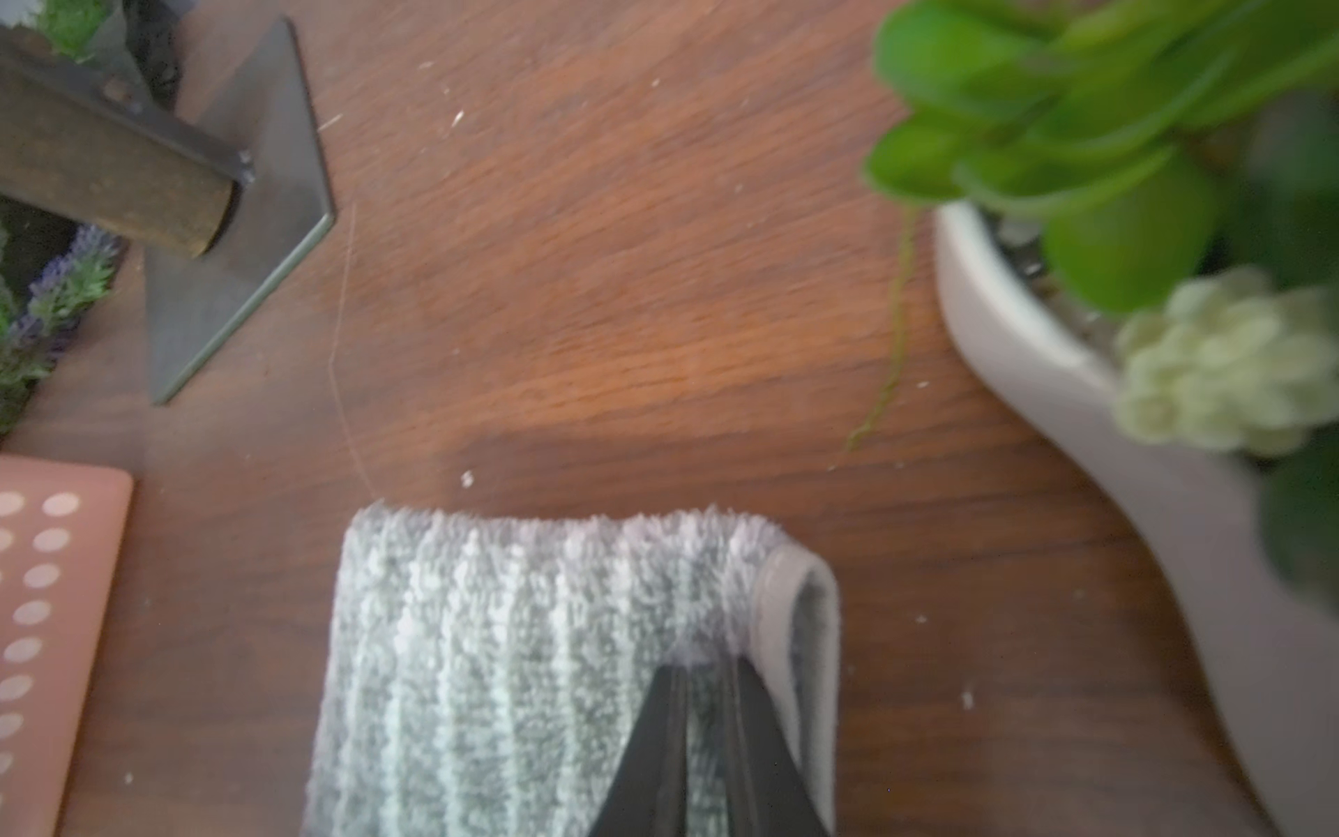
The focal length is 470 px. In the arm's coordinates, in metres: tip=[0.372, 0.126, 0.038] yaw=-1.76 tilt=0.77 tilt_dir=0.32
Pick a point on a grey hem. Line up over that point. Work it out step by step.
Grey hem: at (780, 602)
Going straight down, the gripper lands at: (725, 659)
Gap right in the picture ≈ 0.020 m
Gap up in the picture ≈ 0.017 m
Picture right, in the arm's axes = (cos(yaw), sin(yaw)) = (cos(-1.76), sin(-1.76)) = (-0.188, -0.982)
Picture up, in the arm's axes = (-sin(yaw), cos(yaw)) = (0.982, -0.188)
Move = gap right × picture right + gap up × picture up = 0.020 × (-0.188, -0.982) + 0.017 × (0.982, -0.188) = (0.013, -0.023) m
Goal = tip + move = (0.372, 0.126) + (0.013, -0.023) = (0.385, 0.103) m
Length of the move = √(0.013² + (-0.023)²) = 0.026 m
Lined up before the move (within 0.02 m)? 0.026 ≥ 0.02, so no
